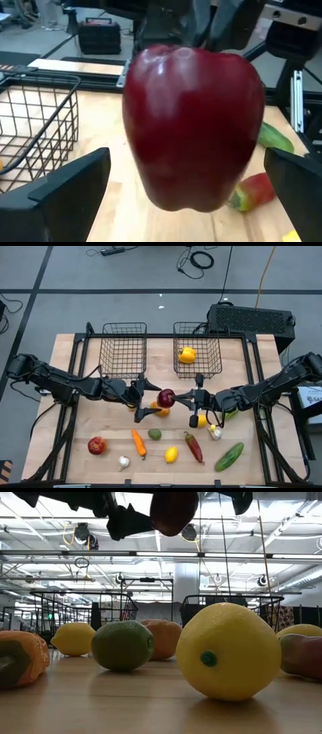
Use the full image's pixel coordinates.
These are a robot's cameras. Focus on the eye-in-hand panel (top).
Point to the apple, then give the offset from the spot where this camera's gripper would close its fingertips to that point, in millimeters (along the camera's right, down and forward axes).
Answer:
(194,128), offset (-1, -17, -25)

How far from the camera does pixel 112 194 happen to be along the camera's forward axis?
0.339 m

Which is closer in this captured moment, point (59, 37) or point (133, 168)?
point (133, 168)

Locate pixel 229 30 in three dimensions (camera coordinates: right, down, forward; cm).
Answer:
(3.9, -5.1, 12.3)

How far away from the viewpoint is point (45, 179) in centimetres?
7.3

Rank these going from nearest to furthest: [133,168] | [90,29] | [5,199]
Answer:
1. [5,199]
2. [133,168]
3. [90,29]

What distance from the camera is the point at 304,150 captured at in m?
0.448

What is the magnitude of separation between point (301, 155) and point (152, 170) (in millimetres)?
450

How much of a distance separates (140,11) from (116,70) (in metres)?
0.509

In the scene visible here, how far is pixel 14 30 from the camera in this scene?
374.6 centimetres

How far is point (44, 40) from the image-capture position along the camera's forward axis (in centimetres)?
345.5

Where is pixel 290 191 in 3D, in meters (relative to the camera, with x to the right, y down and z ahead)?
(0.053, 0.029, 0.086)

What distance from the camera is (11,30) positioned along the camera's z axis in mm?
3767

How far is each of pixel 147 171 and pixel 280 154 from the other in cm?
6.0

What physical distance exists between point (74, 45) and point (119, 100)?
3.080 metres

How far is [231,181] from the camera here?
0.101 m

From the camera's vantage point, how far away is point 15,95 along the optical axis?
547 mm

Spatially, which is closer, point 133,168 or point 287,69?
point 133,168
